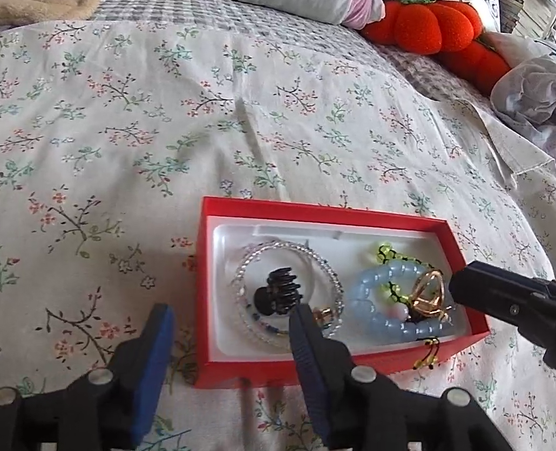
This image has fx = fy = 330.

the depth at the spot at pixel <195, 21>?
38.8 cm
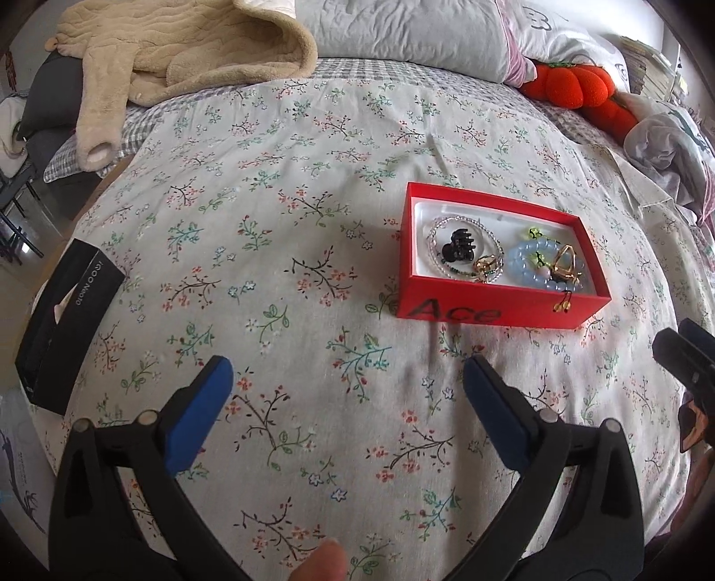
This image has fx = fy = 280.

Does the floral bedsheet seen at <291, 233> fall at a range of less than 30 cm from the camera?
yes
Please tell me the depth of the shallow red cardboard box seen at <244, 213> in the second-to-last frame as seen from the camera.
18.7 cm
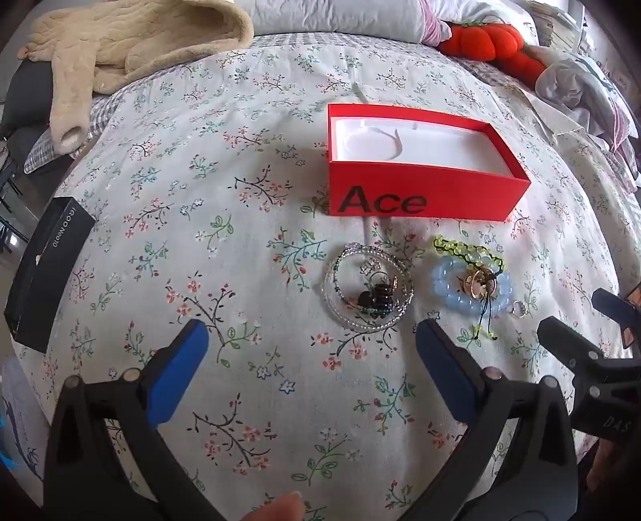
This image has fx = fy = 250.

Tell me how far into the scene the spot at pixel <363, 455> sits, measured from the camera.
10.7 cm
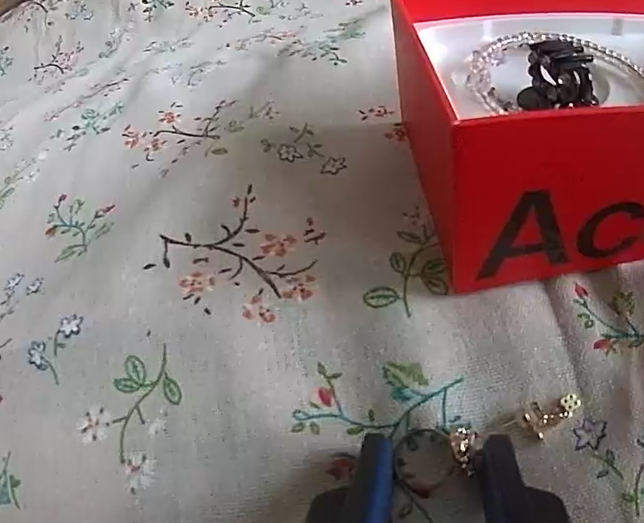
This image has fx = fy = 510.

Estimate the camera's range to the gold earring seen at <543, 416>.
11.2 cm
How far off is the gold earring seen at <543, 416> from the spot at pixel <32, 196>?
23.0 cm
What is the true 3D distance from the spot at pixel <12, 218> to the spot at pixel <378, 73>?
17.9 cm
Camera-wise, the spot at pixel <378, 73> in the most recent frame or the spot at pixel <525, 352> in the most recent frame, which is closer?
the spot at pixel <525, 352> in the most recent frame
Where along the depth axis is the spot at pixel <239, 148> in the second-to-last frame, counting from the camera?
24.9 cm
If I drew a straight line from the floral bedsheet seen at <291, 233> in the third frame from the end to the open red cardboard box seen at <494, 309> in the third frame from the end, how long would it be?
18.1 cm
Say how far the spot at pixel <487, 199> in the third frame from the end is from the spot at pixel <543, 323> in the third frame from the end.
11.3 cm
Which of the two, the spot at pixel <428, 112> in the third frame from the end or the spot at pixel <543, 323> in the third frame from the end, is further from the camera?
the spot at pixel <428, 112> in the third frame from the end
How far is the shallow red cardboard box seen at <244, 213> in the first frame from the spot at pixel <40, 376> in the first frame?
14.8 cm
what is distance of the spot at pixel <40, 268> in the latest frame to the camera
17.9 cm
